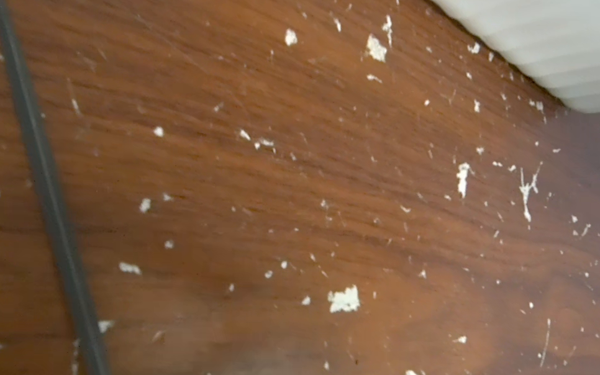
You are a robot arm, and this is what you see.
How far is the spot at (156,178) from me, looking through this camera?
Around 0.105 m.
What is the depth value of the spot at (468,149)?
Around 0.195 m.
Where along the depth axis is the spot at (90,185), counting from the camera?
Around 0.096 m.
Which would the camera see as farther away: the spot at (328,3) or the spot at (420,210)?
The spot at (420,210).
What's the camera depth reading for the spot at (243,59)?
Around 0.124 m.
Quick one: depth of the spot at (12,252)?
Around 0.085 m.
